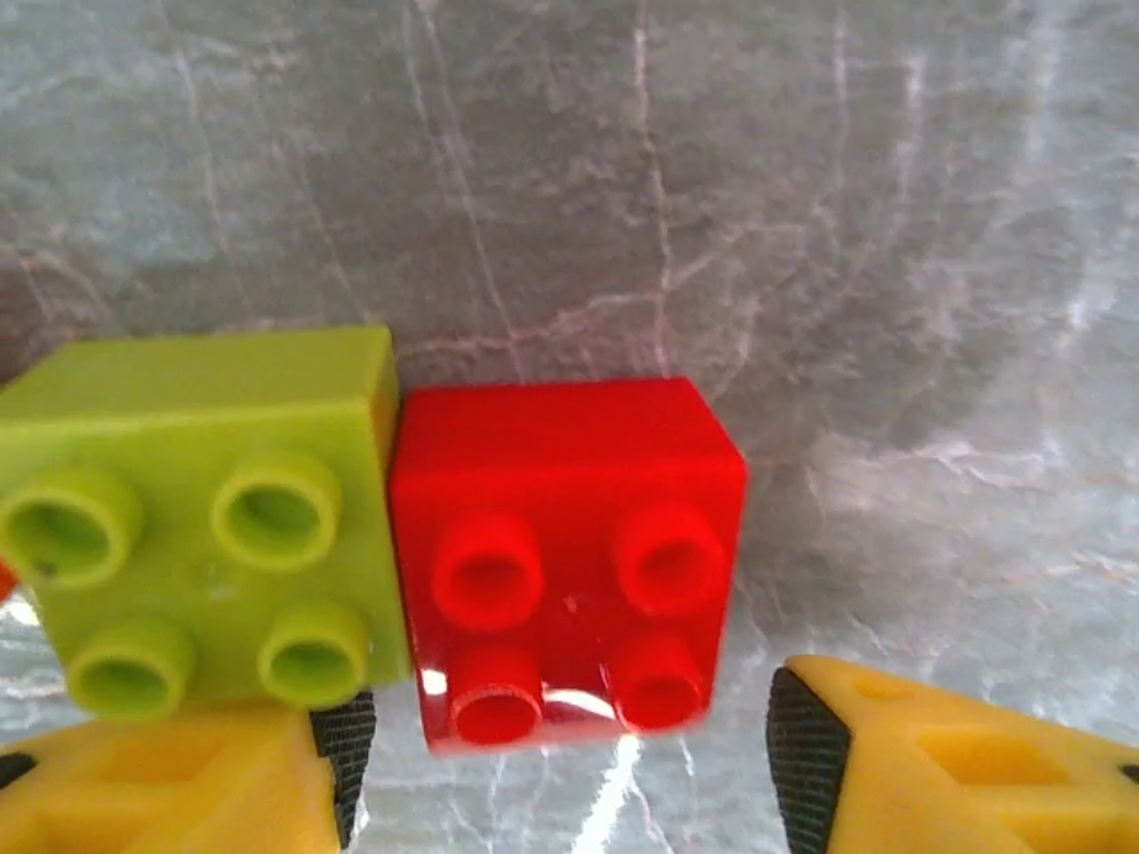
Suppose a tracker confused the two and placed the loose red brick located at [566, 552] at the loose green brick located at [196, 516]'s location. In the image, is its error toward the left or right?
left
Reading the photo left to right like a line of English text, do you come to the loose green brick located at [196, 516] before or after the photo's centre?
before
